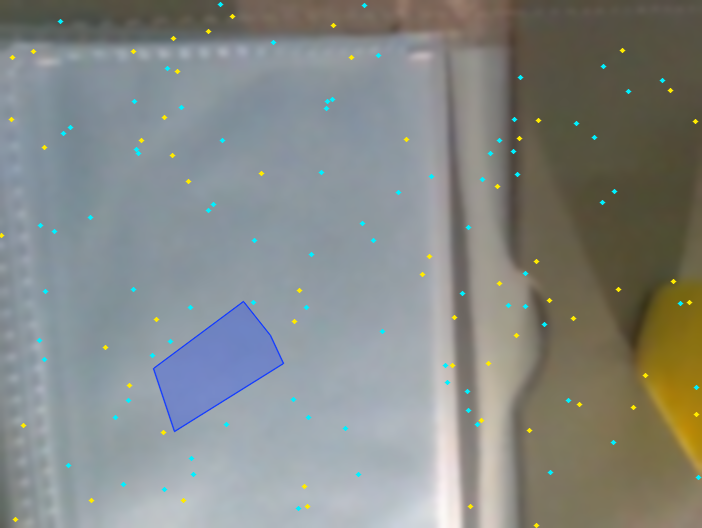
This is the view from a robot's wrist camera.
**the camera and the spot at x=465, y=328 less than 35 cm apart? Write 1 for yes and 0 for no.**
1

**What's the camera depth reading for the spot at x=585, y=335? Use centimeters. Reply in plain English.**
The spot at x=585, y=335 sits 15.6 cm from the camera.

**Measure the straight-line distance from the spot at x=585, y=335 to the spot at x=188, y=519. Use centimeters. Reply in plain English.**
Going straight from the spot at x=585, y=335 to the spot at x=188, y=519 covers 7.8 cm.

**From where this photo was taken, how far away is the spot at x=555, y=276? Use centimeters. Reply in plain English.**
Relative to the camera, the spot at x=555, y=276 sits at a depth of 15.1 cm.

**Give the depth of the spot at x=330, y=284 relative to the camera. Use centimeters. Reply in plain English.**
The spot at x=330, y=284 has a depth from the camera of 11.4 cm.

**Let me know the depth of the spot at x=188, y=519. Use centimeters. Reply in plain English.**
The z-distance from the camera to the spot at x=188, y=519 is 10.5 cm.

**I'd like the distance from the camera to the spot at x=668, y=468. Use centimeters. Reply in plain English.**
The distance between the lens and the spot at x=668, y=468 is 17.4 cm.

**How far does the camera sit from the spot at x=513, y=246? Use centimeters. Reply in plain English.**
The camera sees the spot at x=513, y=246 at a depth of 14.7 cm.

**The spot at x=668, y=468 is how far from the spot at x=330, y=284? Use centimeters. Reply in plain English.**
A string stretched from the spot at x=330, y=284 to the spot at x=668, y=468 would measure 9.3 cm.

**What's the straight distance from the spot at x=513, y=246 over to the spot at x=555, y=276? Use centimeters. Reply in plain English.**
Measured point to point, the spot at x=513, y=246 and the spot at x=555, y=276 are 1.0 cm apart.

